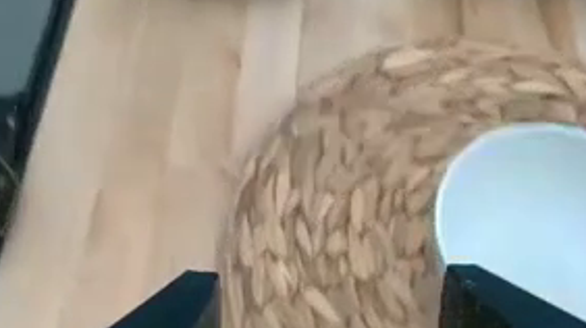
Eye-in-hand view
- Give me the depth of the spot at <522, 306>. Use inches. Answer in JSON.
- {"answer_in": 3.5}
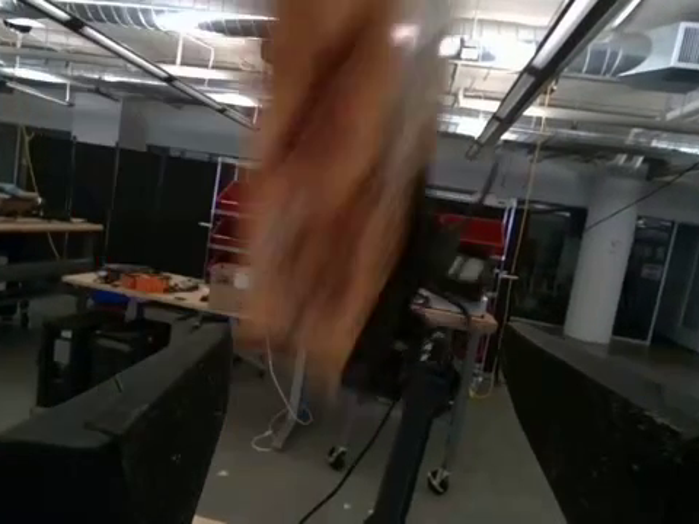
- Give me the depth of the spot at <495, 155>. Use inches. Answer in JSON.
- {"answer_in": 202.0}
